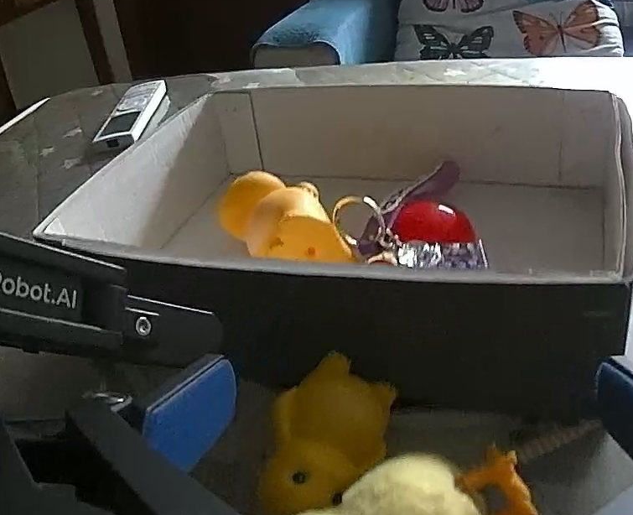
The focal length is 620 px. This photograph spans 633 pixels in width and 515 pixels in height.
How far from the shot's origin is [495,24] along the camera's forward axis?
4.839ft

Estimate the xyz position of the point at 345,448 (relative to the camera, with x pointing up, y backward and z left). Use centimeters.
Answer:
(-6.7, -21.1, -0.9)

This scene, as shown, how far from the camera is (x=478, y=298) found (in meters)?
0.209

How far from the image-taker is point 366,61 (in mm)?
1456

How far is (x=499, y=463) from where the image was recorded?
17.1 centimetres

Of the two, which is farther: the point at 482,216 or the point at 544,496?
the point at 482,216

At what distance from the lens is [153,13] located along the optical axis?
2.420 metres

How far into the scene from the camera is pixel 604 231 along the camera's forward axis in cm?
32.1

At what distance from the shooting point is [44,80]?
2604 mm

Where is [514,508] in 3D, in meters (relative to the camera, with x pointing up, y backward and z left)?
(-0.074, -0.164, -0.055)

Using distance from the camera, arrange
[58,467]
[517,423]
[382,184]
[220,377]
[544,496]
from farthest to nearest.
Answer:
[382,184] > [517,423] > [544,496] > [220,377] > [58,467]

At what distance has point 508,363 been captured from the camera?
8.76 inches

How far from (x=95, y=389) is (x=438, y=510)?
0.206m

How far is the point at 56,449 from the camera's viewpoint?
0.283ft

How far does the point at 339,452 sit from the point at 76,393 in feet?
0.524

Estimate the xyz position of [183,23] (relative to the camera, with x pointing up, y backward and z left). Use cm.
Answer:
(95.2, -243.2, 57.8)

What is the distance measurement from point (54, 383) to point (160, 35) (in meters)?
2.445

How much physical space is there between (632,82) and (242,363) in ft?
1.437

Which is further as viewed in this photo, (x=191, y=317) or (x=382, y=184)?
(x=382, y=184)

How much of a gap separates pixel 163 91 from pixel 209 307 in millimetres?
484

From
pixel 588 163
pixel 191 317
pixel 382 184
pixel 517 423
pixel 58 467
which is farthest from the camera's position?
pixel 382 184

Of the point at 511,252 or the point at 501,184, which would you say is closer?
the point at 511,252

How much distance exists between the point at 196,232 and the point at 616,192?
0.850 ft
